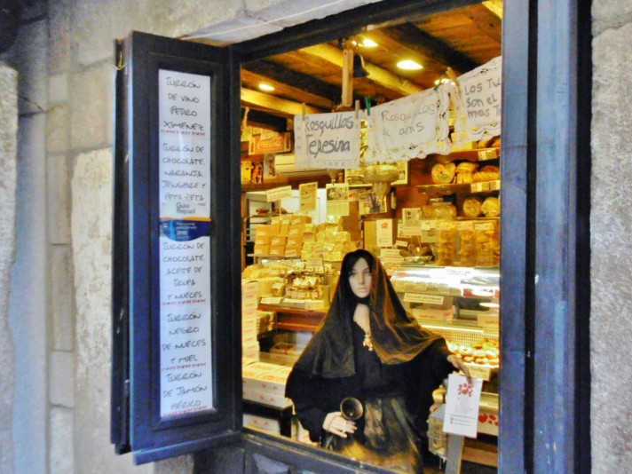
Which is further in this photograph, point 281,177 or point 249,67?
point 281,177

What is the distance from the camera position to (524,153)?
5.68ft

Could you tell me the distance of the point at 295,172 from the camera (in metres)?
6.43

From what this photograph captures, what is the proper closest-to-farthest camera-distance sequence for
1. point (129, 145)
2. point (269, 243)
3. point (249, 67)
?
1. point (129, 145)
2. point (249, 67)
3. point (269, 243)

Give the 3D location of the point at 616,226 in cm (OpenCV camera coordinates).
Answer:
(87, -3, 158)

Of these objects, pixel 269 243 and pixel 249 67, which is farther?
pixel 269 243

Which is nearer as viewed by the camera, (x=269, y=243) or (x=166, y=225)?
(x=166, y=225)

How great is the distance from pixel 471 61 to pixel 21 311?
3.52m

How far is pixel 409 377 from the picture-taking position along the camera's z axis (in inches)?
116

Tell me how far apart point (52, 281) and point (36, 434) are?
0.93 m

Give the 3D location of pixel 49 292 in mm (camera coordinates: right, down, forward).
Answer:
(-1573, 328, 3285)

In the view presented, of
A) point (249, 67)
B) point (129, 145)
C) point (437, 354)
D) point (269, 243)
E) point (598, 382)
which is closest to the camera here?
point (598, 382)

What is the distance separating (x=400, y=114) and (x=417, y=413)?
169 centimetres

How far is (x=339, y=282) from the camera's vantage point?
3.21 metres

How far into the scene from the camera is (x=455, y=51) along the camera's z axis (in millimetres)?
3936

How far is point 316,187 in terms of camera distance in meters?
5.42

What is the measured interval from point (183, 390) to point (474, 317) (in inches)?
85.9

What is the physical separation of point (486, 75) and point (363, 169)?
2.58m

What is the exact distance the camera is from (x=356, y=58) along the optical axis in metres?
3.67

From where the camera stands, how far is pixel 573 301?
5.40 feet

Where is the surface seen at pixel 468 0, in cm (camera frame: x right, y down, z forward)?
(59, -91, 212)

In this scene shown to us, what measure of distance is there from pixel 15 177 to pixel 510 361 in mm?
2868

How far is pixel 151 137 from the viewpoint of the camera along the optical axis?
7.91 ft
